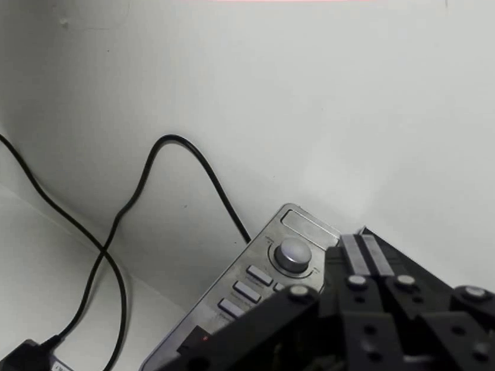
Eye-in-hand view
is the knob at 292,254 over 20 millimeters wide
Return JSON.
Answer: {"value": true}
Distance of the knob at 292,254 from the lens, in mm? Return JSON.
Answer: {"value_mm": 360}
